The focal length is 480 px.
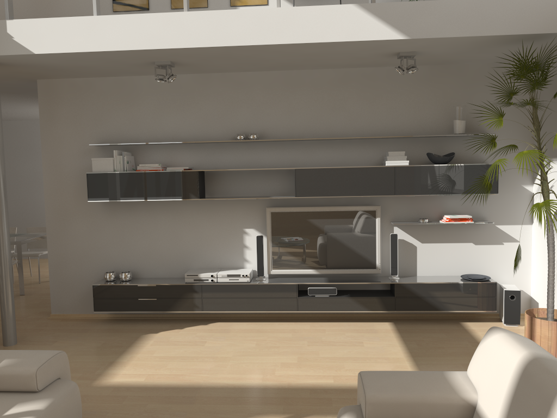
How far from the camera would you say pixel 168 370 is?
13.2 ft

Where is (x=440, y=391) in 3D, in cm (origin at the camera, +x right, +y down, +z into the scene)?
(78, 87, 231)

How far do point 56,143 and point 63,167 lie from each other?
0.27 m

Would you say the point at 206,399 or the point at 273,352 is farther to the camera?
the point at 273,352

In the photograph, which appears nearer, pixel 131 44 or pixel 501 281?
pixel 131 44

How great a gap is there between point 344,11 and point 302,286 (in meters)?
2.84

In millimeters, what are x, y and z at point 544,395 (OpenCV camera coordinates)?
(975, 684, 1767)

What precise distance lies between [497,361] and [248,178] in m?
3.53

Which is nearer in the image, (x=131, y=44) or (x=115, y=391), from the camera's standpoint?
(x=115, y=391)

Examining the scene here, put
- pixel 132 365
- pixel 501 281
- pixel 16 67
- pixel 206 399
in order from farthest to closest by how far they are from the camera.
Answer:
pixel 501 281, pixel 16 67, pixel 132 365, pixel 206 399

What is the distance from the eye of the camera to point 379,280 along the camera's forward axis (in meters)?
5.10

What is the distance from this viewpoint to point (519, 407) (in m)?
1.87

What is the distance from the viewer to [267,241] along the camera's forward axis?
5.23 metres

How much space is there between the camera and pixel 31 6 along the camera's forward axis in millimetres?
5289

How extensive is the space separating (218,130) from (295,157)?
885 millimetres

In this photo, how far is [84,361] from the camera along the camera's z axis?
13.9ft

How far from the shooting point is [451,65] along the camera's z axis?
5042 millimetres

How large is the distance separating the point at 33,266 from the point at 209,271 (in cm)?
509

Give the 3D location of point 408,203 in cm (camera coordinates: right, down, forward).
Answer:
(140, -6, 519)

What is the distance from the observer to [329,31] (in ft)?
13.2

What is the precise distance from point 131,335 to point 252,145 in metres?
2.34

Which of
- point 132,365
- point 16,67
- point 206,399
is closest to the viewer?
point 206,399

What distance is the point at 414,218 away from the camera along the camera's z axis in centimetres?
520
